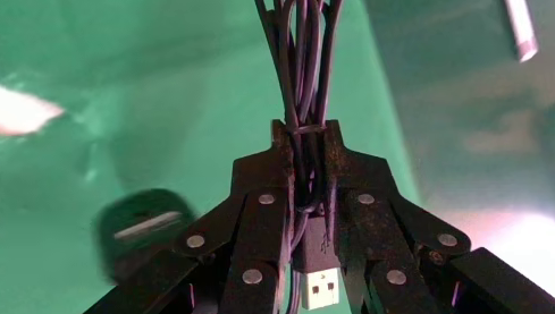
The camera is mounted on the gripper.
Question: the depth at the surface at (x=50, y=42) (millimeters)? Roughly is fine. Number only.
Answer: 324

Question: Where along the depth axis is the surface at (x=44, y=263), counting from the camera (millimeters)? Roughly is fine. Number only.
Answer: 322

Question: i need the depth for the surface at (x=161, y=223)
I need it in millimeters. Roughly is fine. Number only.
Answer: 358

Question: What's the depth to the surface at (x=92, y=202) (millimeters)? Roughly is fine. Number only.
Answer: 336

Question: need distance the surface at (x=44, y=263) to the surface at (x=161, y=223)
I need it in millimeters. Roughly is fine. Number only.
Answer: 79

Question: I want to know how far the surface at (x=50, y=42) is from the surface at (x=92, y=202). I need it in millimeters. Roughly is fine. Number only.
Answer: 111

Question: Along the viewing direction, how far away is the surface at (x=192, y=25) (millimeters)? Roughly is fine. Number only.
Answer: 371

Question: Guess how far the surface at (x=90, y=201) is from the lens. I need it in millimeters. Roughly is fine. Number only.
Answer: 336

